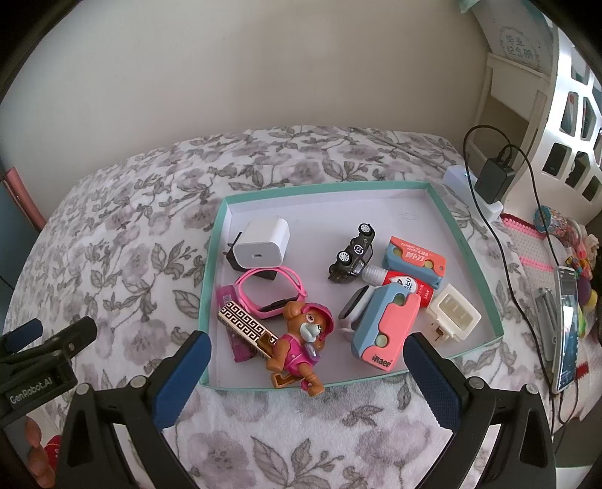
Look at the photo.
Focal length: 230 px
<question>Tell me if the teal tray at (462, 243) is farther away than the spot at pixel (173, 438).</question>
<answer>yes</answer>
